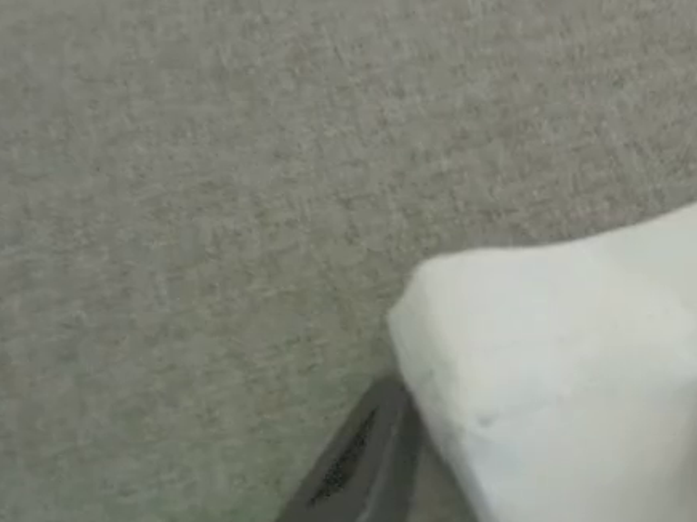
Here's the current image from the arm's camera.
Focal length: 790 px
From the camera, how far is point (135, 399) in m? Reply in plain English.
Point (135, 399) is at a depth of 0.104 m.
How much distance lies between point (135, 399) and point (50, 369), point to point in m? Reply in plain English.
In the real scene, point (135, 399) and point (50, 369) are separated by 0.012 m, point to point.
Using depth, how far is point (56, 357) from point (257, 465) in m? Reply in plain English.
distance from point (56, 357) to point (257, 465) is roughly 0.030 m
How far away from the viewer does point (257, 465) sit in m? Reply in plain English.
Relative to the camera, point (257, 465) sits at a depth of 0.097 m.
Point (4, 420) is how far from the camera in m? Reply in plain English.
The estimated depth of point (4, 420) from the camera is 0.107 m.
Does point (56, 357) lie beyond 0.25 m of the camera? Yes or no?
no
